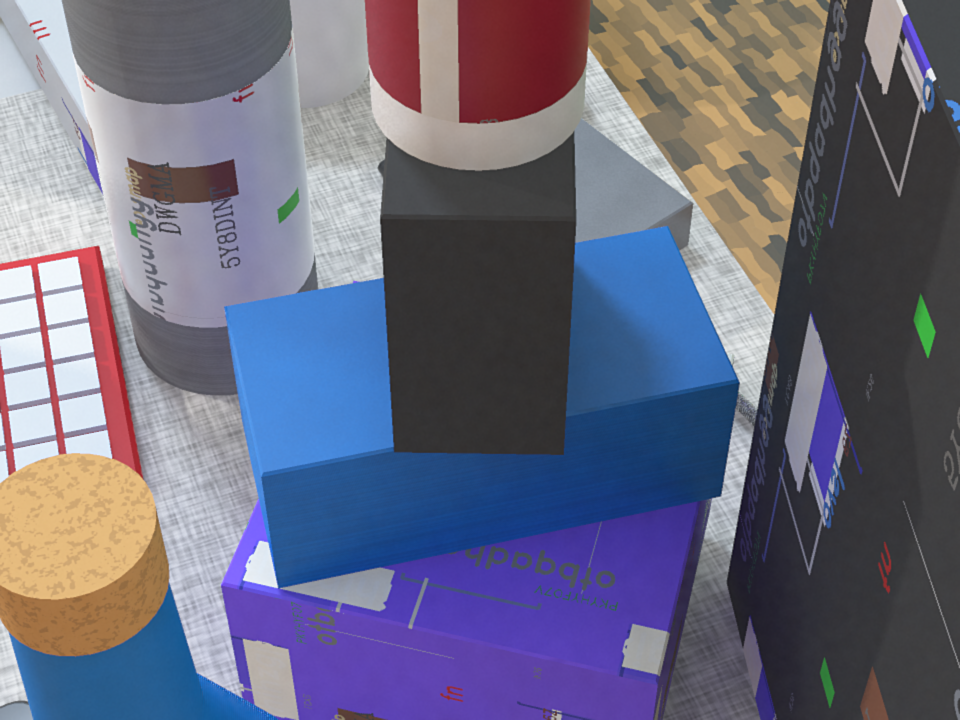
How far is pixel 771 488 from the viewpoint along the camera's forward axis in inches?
22.38

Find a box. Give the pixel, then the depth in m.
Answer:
(479, 302), 0.449 m

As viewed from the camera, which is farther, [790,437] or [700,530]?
[700,530]

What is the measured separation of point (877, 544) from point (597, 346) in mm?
106

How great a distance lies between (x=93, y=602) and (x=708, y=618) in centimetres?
38.3

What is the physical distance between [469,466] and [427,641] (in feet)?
0.184

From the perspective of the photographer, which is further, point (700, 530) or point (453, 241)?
point (700, 530)

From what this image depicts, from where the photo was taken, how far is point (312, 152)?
80.6cm

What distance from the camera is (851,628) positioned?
0.489 metres

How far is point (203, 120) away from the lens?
1.989 feet

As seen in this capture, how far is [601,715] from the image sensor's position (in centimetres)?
53.2

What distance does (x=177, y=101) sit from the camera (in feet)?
1.964

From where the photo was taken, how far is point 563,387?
47.2 centimetres

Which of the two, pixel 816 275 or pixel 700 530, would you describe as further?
pixel 700 530

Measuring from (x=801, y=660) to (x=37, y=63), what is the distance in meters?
0.462

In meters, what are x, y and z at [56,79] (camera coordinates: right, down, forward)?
(-0.185, -0.123, 0.787)

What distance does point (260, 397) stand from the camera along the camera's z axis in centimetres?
50.9

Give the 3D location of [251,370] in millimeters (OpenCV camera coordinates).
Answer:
(-65, 3, 515)
